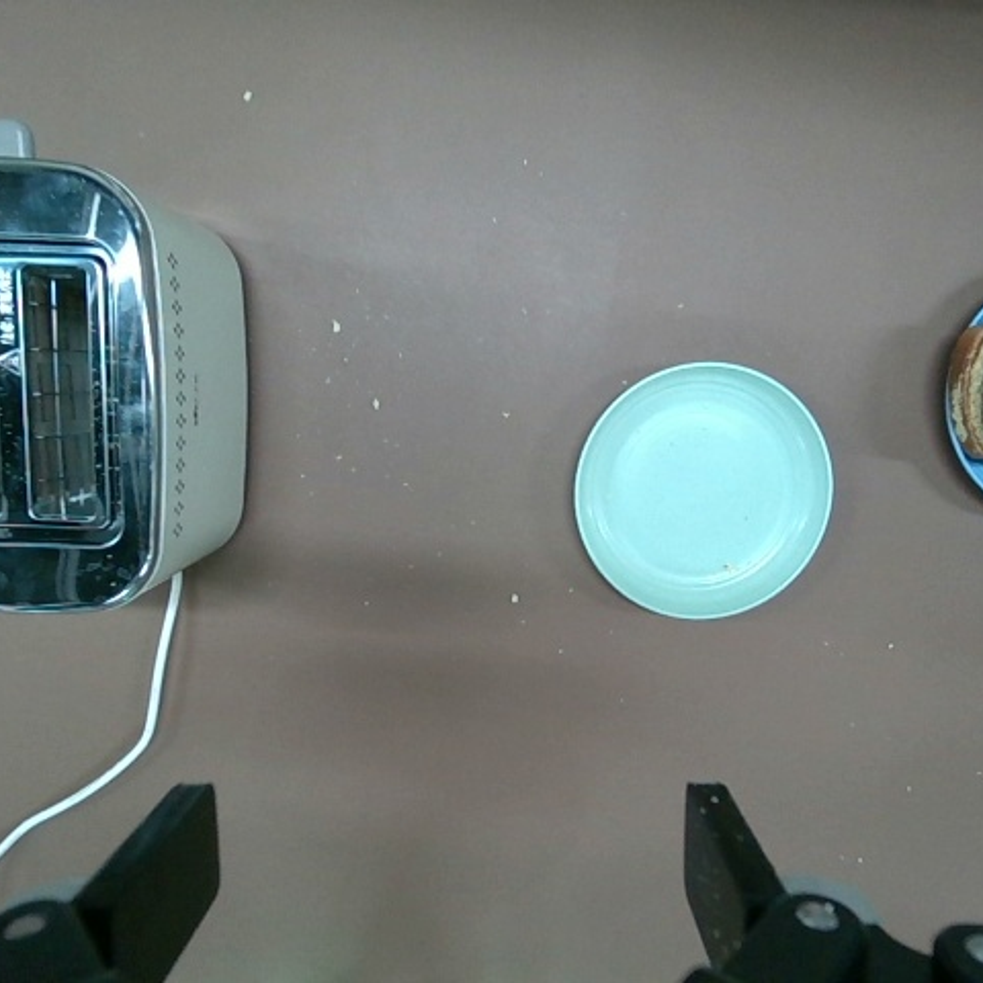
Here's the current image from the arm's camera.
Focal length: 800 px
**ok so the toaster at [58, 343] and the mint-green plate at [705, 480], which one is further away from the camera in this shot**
mint-green plate

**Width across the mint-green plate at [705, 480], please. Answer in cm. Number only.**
19.6

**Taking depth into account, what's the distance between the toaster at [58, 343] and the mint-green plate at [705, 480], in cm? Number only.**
44.9

